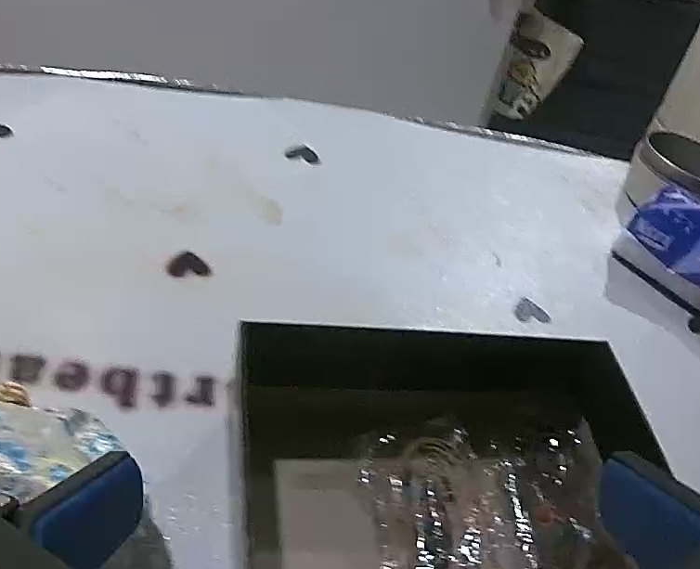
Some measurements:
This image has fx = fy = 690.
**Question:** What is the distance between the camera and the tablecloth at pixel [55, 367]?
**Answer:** 0.361 meters

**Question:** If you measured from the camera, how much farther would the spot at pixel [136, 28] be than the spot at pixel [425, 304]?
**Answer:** 0.706 meters

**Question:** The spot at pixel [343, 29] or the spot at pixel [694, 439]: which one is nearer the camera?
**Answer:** the spot at pixel [694, 439]

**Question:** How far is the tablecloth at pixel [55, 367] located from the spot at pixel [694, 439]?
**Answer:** 0.408 meters

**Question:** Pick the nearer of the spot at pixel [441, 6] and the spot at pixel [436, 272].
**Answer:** the spot at pixel [436, 272]

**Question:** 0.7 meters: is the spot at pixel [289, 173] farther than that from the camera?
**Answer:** nope

